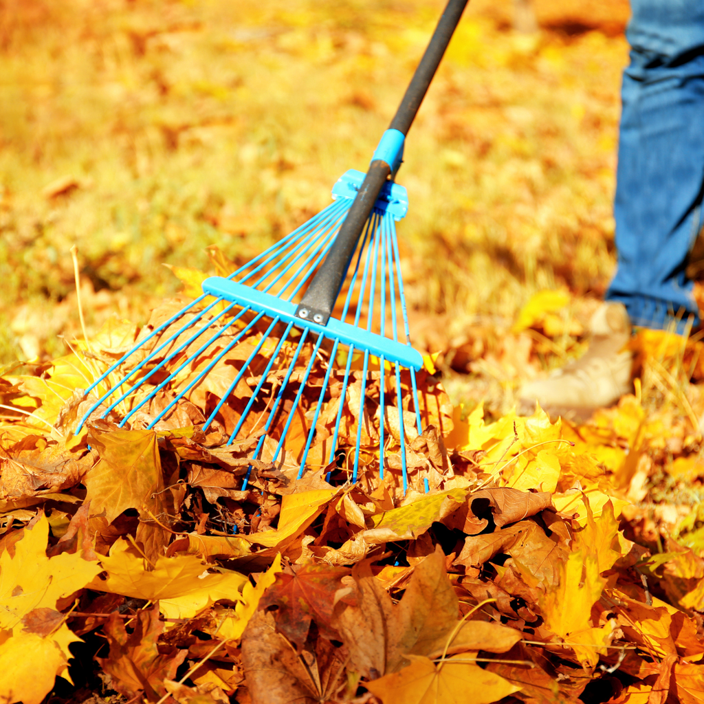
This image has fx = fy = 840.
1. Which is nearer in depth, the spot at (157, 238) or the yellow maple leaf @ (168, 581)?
The yellow maple leaf @ (168, 581).
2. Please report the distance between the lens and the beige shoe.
1397 mm.
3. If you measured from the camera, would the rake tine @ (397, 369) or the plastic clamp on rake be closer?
The rake tine.
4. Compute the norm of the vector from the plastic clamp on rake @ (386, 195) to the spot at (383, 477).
426 mm.
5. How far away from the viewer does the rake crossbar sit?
1001 mm.
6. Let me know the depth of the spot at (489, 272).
1759 mm.
